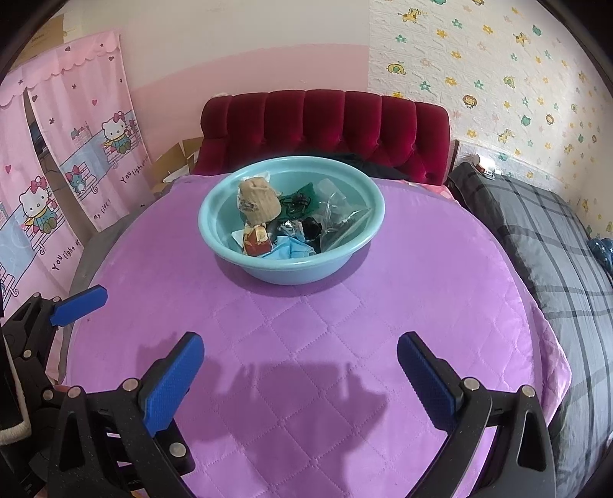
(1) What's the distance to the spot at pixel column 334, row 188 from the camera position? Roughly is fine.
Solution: 0.35 meters
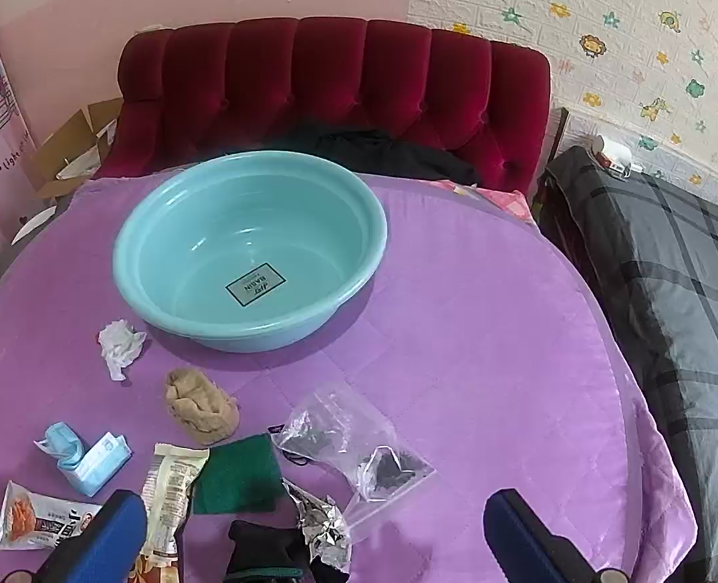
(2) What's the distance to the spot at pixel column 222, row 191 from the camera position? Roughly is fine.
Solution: 0.48 meters
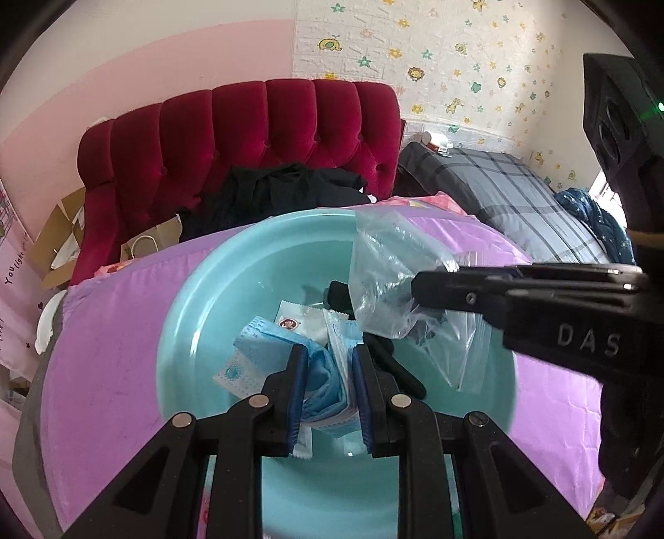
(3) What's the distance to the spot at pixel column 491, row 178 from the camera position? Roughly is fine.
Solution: 1.01 meters
